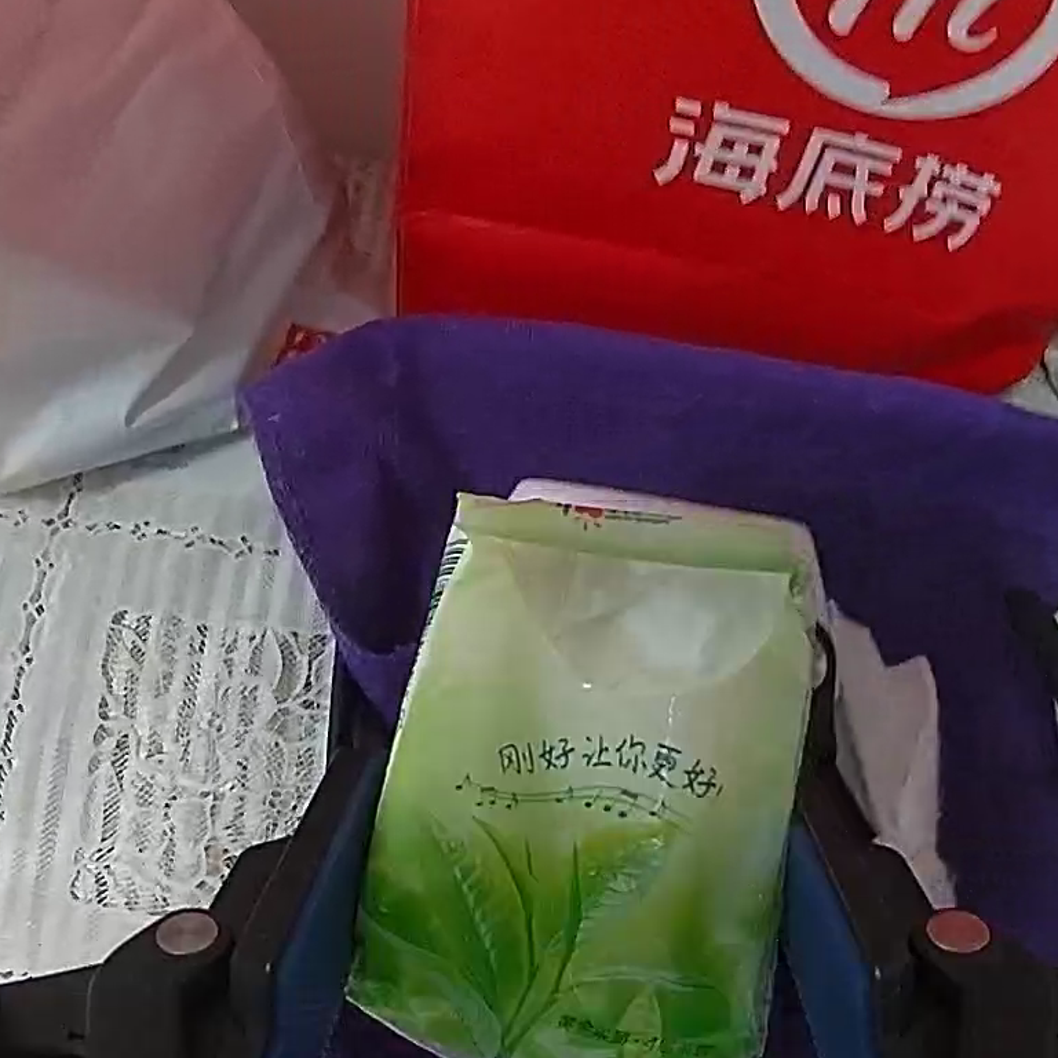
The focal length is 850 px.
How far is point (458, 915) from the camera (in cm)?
9.3
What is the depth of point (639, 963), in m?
0.091
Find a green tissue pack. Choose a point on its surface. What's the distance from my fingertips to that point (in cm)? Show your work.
Where the fingertips would meet: pixel (567, 774), depth ≈ 13.1 cm
Green tissue pack: pixel (571, 893), depth ≈ 9.4 cm
Forward = object depth − fingertip depth = 9.4 − 13.1 = -3.7 cm
Right of the fingertips ≈ 0.0 cm
Down from the fingertips ≈ 0.5 cm
Distance = √(forward² + right² + down²) = √((-3.7)² + 0.0² + 0.5²) = 3.7 cm
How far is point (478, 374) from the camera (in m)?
0.217
